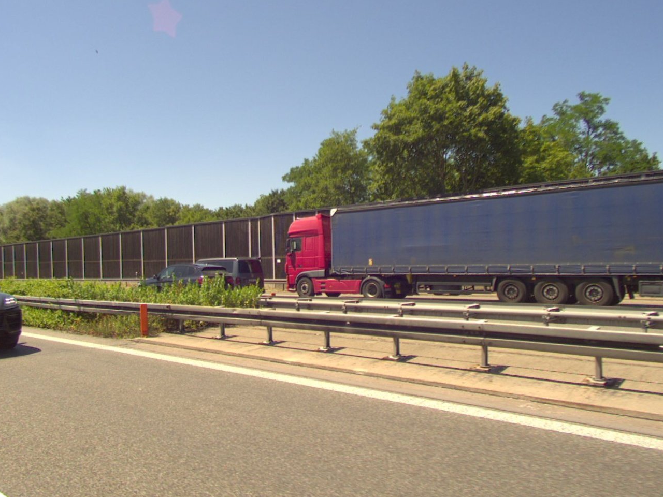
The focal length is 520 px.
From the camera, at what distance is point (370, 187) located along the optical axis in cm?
3739

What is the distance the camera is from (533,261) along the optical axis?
735 inches

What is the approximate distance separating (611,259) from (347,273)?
10178 millimetres

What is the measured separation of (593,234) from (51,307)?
17071 millimetres

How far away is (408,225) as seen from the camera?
2161 cm

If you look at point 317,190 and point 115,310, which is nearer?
point 115,310

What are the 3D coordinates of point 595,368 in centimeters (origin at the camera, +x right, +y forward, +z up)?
(338, 696, -151)

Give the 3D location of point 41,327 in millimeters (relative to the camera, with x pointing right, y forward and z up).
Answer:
(-8065, 13642, -2124)

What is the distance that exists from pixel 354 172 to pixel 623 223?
71.6 feet

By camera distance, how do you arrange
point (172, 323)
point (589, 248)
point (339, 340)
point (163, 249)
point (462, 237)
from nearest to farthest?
point (339, 340) < point (172, 323) < point (589, 248) < point (462, 237) < point (163, 249)

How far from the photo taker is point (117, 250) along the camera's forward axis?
51.1 meters

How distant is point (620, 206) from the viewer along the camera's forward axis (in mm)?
17251

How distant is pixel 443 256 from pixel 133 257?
1470 inches

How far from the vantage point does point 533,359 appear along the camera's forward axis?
7.61m

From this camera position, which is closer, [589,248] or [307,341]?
[307,341]

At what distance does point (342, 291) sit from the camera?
23.5 meters

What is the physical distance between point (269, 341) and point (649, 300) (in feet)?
43.0

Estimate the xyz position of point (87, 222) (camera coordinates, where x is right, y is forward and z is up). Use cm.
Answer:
(-3440, 7014, 356)

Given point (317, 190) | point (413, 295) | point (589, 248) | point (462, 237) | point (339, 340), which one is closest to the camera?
point (339, 340)

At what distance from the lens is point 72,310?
13463 millimetres

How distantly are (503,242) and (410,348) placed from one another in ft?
38.2

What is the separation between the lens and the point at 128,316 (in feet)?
38.1

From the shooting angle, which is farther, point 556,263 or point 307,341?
point 556,263
